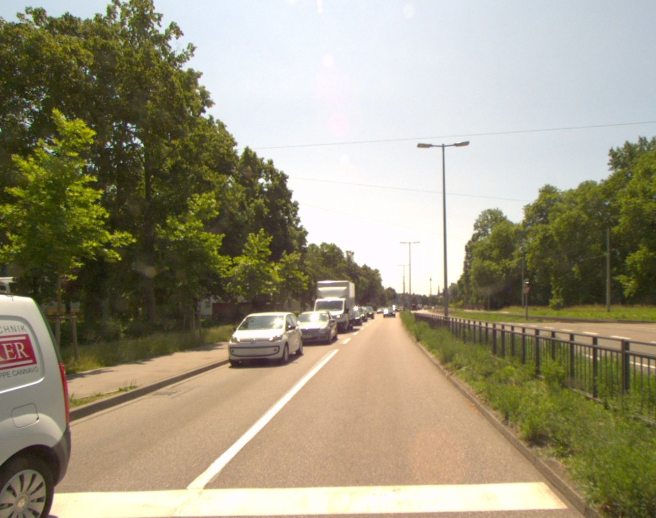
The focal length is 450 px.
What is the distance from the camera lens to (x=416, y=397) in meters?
7.78

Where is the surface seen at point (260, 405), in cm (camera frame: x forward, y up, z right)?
(783, -262, -115)

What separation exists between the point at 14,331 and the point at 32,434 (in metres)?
0.75

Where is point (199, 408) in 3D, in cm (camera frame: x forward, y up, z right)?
(788, -265, -222)

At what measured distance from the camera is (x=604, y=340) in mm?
18386

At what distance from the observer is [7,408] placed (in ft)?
10.2

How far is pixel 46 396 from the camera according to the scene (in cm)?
335

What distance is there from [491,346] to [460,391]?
3.39m

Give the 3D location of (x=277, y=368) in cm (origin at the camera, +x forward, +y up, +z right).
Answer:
(1264, -313, -138)

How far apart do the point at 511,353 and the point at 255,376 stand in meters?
6.31

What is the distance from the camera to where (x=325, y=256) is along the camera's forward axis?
78.9m

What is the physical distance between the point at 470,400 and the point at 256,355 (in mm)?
6861

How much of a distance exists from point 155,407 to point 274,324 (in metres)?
6.22

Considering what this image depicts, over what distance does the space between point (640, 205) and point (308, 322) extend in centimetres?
5863

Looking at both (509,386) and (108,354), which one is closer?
(509,386)

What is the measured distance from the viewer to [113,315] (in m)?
24.3

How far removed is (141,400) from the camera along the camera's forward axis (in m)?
8.61

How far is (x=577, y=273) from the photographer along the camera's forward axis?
6472 centimetres

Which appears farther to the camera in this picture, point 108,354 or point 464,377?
point 108,354

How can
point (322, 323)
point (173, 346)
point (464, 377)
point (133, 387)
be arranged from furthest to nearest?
point (322, 323)
point (173, 346)
point (133, 387)
point (464, 377)

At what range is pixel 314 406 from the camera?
7448 mm

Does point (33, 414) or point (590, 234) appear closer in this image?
point (33, 414)

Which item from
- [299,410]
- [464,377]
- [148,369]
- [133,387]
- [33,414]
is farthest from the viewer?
[148,369]
